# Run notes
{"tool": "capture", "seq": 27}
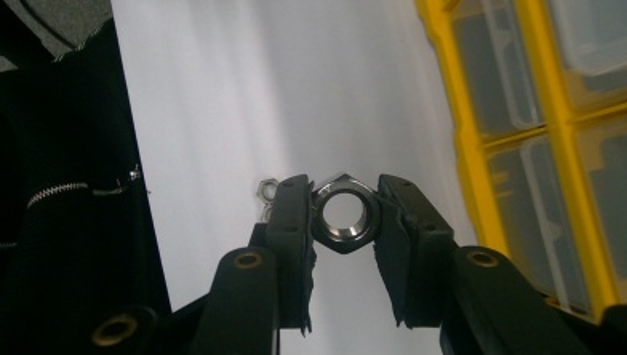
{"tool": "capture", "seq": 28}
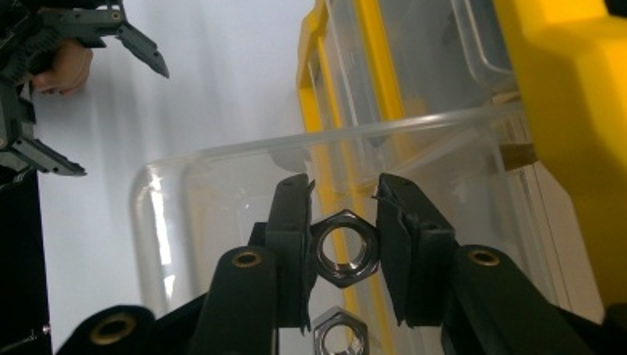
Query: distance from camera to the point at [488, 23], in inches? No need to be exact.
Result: 3 inches
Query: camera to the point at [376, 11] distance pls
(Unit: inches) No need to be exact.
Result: 7 inches
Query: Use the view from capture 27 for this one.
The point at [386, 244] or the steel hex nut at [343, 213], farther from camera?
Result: the steel hex nut at [343, 213]
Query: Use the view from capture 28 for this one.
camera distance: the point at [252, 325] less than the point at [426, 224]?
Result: yes
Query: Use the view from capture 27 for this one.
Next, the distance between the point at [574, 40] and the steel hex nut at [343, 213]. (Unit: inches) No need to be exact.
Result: 8 inches
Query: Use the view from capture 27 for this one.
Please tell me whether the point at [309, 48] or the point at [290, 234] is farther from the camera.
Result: the point at [309, 48]
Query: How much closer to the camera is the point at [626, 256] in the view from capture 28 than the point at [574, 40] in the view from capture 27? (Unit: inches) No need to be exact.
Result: 5 inches
